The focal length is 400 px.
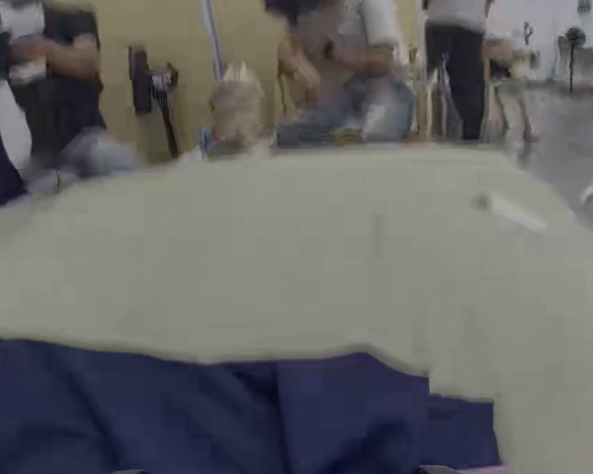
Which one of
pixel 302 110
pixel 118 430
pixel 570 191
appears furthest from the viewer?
pixel 570 191

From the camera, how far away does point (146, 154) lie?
201.1 centimetres

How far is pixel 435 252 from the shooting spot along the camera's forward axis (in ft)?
1.636

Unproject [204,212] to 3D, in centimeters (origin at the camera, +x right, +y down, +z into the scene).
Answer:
(-17.0, -4.8, 73.2)

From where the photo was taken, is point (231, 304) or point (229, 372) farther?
point (231, 304)

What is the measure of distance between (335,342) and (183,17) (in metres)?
1.989

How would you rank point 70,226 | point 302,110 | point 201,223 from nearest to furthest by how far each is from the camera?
1. point 201,223
2. point 70,226
3. point 302,110

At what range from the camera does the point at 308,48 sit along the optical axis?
4.782 ft

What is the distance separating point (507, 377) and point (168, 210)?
675 mm

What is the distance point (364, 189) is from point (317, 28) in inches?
38.46

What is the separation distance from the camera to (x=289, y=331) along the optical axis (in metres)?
0.392

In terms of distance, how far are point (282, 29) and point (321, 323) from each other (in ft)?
5.888

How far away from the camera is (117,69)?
6.178 ft

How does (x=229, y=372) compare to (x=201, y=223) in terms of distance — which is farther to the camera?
(x=201, y=223)

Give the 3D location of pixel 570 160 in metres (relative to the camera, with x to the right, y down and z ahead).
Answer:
(1.916, -0.610, 2.377)

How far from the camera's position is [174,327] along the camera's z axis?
1.373 ft

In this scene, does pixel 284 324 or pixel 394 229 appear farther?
pixel 394 229

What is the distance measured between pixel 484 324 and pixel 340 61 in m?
1.319

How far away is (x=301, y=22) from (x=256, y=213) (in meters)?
0.997

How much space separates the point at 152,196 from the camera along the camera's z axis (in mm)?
890

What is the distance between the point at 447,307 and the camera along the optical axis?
0.393 meters

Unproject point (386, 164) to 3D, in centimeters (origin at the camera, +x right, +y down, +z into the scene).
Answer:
(19.7, -16.3, 86.3)

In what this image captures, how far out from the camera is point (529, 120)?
278.4 centimetres
